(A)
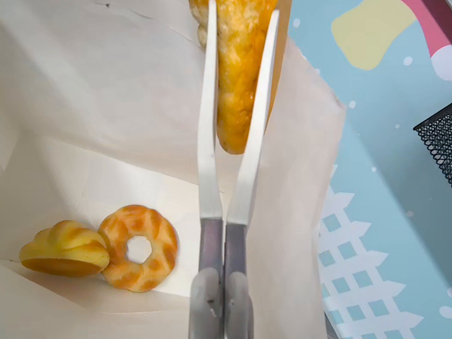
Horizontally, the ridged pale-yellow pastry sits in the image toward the left.
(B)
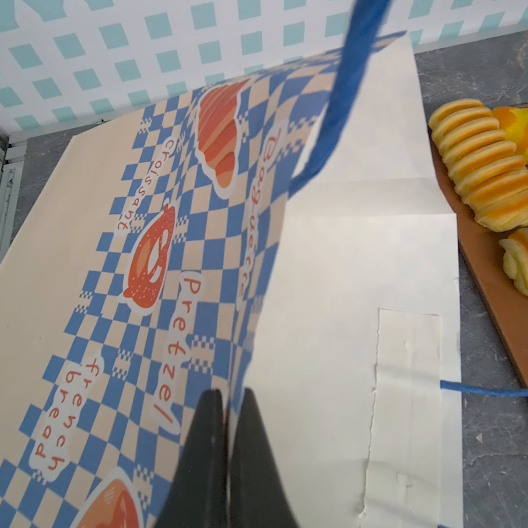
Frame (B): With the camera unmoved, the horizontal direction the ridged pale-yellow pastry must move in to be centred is left.
